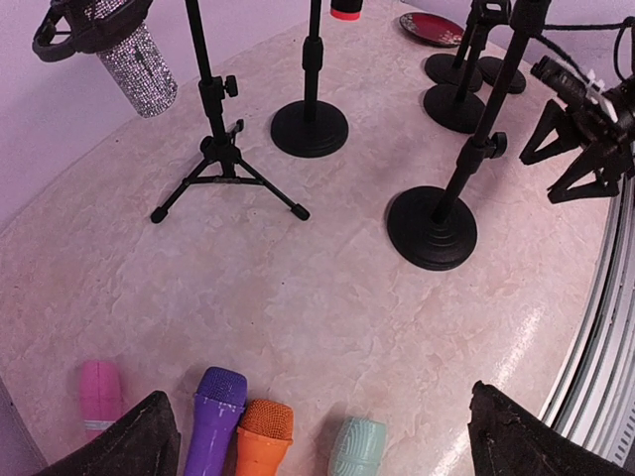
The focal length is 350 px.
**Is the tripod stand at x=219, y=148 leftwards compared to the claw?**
Yep.

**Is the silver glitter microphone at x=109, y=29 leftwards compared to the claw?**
Yep.

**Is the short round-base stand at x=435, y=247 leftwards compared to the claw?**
Nope.

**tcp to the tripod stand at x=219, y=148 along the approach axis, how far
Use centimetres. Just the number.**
31

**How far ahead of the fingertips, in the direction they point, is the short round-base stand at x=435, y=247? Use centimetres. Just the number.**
28

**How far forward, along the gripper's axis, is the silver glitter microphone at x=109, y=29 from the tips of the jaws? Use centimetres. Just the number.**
12

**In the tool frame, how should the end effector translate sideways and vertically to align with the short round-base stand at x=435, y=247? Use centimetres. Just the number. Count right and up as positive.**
(13, -9)

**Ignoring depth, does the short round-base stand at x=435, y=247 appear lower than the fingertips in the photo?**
Nope.

